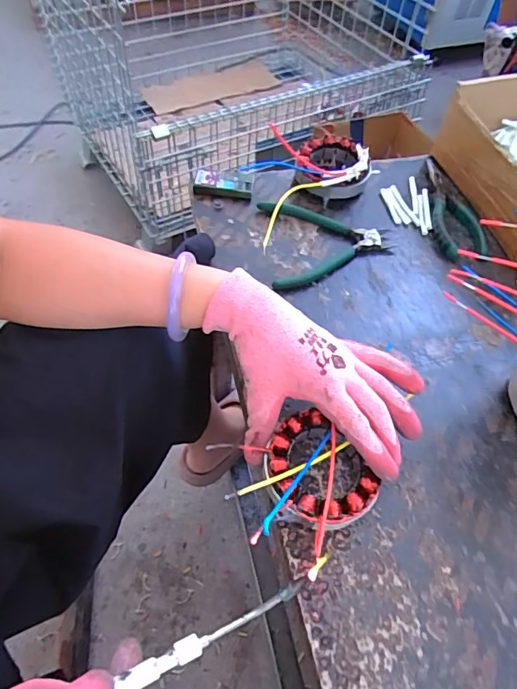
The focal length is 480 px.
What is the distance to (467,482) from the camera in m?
0.381

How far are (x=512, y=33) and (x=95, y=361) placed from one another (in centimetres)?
111.4

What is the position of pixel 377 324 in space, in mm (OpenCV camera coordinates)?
(116, -20, 462)

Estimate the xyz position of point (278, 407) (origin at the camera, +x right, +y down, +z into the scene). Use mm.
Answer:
(15, 47, 353)

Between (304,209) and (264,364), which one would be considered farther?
(304,209)

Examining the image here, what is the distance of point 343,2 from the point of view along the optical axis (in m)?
1.448

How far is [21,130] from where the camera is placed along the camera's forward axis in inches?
61.37

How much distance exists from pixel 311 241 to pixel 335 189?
6.8 centimetres

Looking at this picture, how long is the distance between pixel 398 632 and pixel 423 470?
119 mm

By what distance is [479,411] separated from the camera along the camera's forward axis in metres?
0.421

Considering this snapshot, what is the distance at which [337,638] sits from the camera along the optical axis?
0.314m

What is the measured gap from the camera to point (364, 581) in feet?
1.098

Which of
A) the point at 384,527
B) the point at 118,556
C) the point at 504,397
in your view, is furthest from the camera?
the point at 118,556

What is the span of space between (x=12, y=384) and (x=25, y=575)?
183 millimetres

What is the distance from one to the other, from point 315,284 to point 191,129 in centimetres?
67.1

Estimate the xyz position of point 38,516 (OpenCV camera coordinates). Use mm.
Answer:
(-187, 145, 402)

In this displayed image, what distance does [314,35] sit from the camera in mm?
1608

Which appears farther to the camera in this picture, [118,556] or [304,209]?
[118,556]

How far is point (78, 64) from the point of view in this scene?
1177mm

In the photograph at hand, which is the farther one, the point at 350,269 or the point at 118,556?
the point at 118,556

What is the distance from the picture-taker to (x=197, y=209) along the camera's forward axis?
54.8 centimetres

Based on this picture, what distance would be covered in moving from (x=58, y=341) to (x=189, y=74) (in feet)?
4.696

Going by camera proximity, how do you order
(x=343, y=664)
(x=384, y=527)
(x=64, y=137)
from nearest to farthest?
1. (x=343, y=664)
2. (x=384, y=527)
3. (x=64, y=137)
